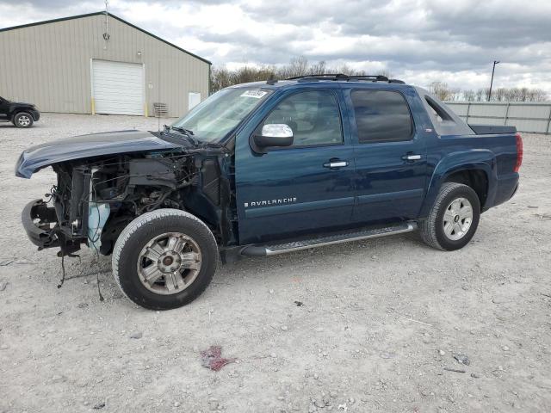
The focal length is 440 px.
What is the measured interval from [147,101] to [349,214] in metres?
25.2

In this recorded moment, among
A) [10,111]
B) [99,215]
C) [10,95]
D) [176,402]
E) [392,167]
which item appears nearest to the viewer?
[176,402]

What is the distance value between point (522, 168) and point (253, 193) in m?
10.8

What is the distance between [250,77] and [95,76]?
45.8 ft

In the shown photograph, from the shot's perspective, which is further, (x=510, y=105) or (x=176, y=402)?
(x=510, y=105)

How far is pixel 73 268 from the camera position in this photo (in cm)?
421

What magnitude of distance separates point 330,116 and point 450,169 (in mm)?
1592

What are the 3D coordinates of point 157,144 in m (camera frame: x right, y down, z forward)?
(-0.97, -0.51, 3.55)

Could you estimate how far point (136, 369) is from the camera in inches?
110

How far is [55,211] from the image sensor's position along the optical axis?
3908 millimetres

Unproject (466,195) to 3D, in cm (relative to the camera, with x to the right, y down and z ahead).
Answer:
(216, -12, 493)

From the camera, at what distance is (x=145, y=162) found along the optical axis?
11.2 ft

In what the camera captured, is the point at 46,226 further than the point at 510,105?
No

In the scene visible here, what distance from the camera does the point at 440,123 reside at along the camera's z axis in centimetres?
482

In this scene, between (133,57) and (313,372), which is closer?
(313,372)

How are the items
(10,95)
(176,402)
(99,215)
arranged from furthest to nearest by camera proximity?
(10,95)
(99,215)
(176,402)

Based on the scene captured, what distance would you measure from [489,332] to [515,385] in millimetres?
650

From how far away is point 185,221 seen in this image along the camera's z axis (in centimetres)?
343

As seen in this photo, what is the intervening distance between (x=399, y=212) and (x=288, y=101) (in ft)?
5.55

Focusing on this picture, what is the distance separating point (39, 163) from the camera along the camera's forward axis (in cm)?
313

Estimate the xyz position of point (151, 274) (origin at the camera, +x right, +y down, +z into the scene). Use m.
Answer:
(-0.98, 0.54, 3.42)

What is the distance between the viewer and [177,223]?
134 inches

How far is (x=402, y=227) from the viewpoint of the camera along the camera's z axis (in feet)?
15.2
